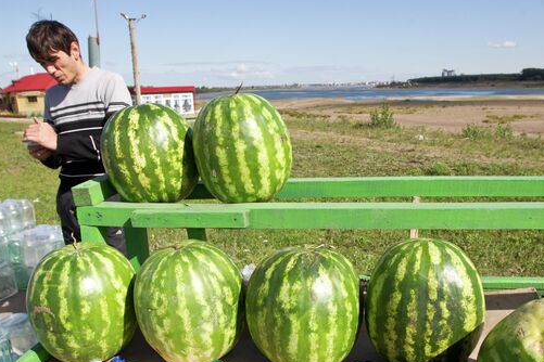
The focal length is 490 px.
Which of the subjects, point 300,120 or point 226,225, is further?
point 300,120

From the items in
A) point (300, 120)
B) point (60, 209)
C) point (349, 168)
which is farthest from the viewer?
point (300, 120)

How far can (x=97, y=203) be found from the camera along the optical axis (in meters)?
2.70

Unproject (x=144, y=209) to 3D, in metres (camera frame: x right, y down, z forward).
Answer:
(-0.62, 0.15, 2.47)

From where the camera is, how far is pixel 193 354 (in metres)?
2.18

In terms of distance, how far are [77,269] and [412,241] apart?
4.98 feet

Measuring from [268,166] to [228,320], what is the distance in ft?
2.58

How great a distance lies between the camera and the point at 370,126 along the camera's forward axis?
94.8 ft

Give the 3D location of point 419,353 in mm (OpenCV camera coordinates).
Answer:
(632, 741, 2004)

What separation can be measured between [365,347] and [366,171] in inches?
403

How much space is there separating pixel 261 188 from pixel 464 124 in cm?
3226

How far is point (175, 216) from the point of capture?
7.87 feet

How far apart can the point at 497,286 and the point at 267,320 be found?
1.81 m

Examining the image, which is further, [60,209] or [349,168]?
[349,168]

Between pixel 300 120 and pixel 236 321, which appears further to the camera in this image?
pixel 300 120

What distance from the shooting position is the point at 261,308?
208 centimetres

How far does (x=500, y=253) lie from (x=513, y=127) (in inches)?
1006

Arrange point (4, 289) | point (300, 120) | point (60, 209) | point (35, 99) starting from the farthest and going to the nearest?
point (35, 99) → point (300, 120) → point (4, 289) → point (60, 209)

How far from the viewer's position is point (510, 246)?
22.1 feet

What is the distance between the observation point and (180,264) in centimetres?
216

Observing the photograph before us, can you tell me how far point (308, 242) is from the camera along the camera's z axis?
7.43m

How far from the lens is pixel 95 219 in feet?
8.70

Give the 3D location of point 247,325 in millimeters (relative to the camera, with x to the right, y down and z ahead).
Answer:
(-123, 728, 2430)
